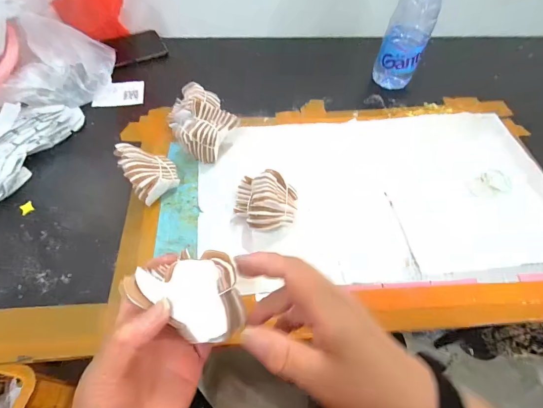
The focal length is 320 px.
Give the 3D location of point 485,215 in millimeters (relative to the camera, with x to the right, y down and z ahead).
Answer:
(297, 16, 452)

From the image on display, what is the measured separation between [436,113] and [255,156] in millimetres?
323

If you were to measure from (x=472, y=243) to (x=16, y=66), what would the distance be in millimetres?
685

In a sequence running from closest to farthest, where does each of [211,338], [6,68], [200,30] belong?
[211,338], [6,68], [200,30]

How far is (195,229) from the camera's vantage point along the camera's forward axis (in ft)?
1.33

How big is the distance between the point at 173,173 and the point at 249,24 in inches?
17.86

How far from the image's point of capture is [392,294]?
0.36 metres

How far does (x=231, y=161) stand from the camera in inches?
18.57

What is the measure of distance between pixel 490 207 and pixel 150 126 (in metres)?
0.52

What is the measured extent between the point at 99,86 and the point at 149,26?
7.46 inches

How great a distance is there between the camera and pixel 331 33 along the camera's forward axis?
70.4cm

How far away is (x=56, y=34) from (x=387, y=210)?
540 mm

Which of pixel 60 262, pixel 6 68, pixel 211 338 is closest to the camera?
pixel 211 338

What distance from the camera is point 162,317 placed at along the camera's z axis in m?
0.21

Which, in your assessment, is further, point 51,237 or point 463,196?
point 463,196

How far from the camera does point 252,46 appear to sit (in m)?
0.64

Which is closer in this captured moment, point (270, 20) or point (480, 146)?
point (480, 146)

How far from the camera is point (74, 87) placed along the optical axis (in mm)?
500

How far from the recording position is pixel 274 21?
698 mm

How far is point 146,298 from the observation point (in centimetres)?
21.3

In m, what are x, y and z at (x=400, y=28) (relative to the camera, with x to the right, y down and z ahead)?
(0.209, -0.284, 0.523)

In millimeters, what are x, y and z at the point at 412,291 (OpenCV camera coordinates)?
(156, 97, 360)
